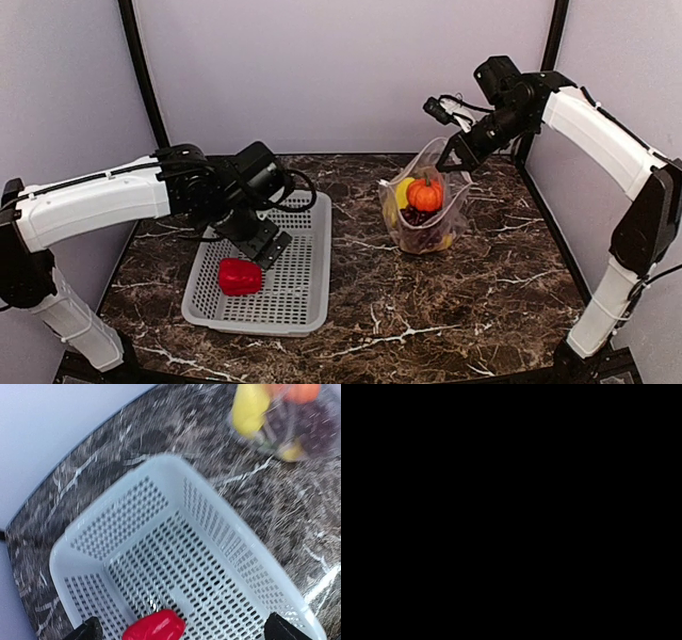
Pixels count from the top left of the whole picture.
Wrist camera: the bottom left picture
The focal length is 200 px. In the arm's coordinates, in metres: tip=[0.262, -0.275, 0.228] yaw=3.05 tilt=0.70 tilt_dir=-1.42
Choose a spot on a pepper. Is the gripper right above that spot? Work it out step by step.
Pepper: at (154, 634)
Where the gripper would land: (211, 592)
Gap right in the picture ≈ -0.075 m
Gap up in the picture ≈ -0.056 m
Picture right, in the arm's axes = (cos(yaw), sin(yaw)) = (cos(3.05), sin(3.05)) = (-0.996, 0.091)
Picture up, in the arm's axes = (-sin(yaw), cos(yaw)) = (-0.091, -0.996)
Move = gap right · picture right + gap up · picture up = -0.075 · (-0.996, 0.091) + (-0.056) · (-0.091, -0.996) = (0.080, 0.049) m
New position = tip + move = (0.262, -0.275) + (0.080, 0.049) = (0.342, -0.226) m
Distance to move = √(0.080² + 0.049²) = 0.094 m
Lined up (within 0.02 m)? 0.094 ≥ 0.02, so no
